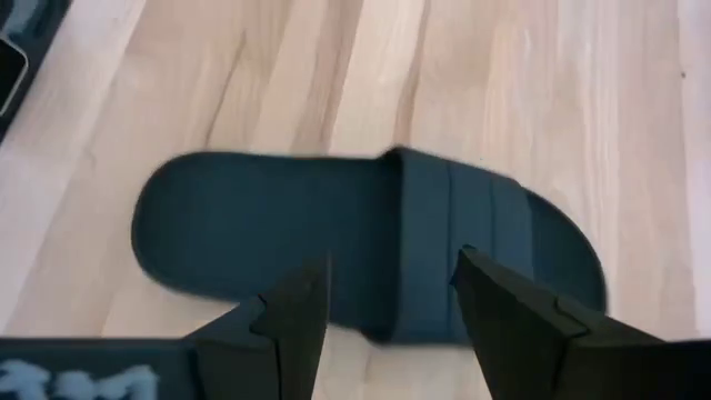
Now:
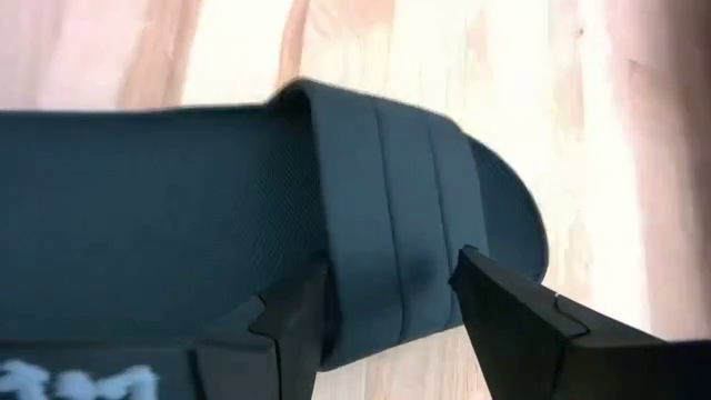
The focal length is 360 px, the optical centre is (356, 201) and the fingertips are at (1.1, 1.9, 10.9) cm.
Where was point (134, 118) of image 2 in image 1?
[289, 161]
